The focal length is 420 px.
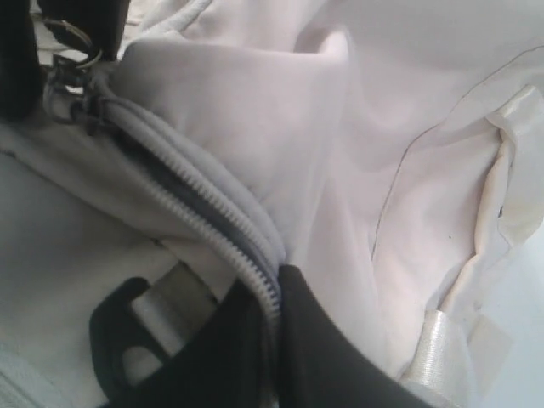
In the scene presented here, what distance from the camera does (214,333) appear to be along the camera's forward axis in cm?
8.1

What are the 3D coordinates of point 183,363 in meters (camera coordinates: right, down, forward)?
(-0.014, 0.029, 0.070)

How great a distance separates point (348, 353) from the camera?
76 millimetres

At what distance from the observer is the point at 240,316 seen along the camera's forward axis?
8.7 centimetres

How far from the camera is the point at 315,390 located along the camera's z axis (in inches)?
2.49

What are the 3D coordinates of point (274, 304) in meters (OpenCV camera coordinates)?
(0.001, 0.026, 0.094)

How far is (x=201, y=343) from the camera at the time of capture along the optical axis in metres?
0.077

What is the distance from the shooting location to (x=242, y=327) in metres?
0.083

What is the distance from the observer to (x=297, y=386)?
6.5cm

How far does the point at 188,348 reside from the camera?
0.075 meters

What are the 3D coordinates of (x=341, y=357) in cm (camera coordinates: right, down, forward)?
(1.2, 3.0, 7.4)

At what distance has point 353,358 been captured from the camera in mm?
75
